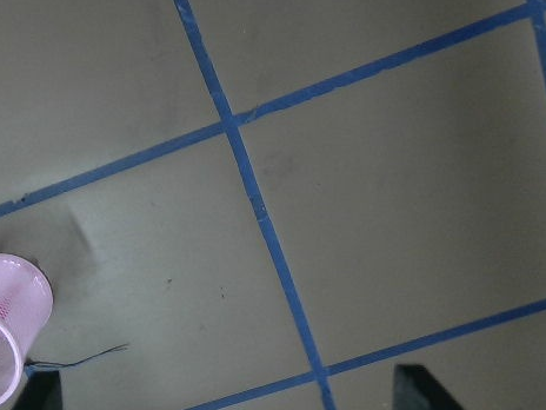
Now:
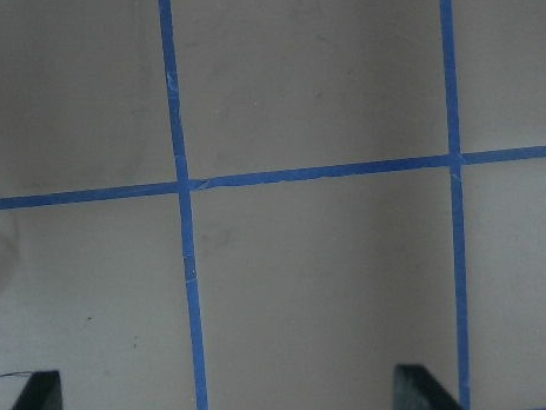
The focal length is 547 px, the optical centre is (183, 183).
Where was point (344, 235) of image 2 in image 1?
[419, 128]
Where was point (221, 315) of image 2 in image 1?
[304, 245]
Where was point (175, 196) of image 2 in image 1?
[224, 136]
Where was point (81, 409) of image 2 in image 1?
[187, 366]
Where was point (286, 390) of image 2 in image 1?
[390, 302]
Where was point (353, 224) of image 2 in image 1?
[428, 113]
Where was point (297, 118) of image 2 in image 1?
[337, 12]
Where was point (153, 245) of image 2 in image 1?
[214, 193]
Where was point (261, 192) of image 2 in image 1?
[316, 107]
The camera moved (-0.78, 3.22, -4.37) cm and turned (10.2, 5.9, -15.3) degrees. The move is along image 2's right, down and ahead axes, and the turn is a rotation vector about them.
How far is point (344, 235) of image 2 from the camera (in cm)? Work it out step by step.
In image 1: (419, 128)
Lens distortion: small
With the camera's turn undone = (419, 128) rotated by (-10.2, -5.9, 15.3) degrees = (350, 280)
Shift in y = 280 - 235 = 45 px
Pixels from centre = 280 - 183 = 97 px
Depth = (focal length · move down - pixels from centre · move ahead) / shift = (547 · 3.22 - 97 · (-4.37)) / 45 = (1761.34 - (-423.89)) / 45 = 2185.23 / 45 = 48.6 cm
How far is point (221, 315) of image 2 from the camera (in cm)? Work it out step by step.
In image 1: (304, 245)
Lens distortion: small
With the camera's turn undone = (304, 245) rotated by (-10.2, -5.9, 15.3) degrees = (216, 367)
Shift in y = 367 - 315 = 52 px
Pixels from centre = 367 - 183 = 184 px
Depth = (focal length · move down - pixels from centre · move ahead) / shift = (547 · 3.22 - 184 · (-4.37)) / 52 = (1761.34 - (-804.08)) / 52 = 2565.42 / 52 = 49.3 cm
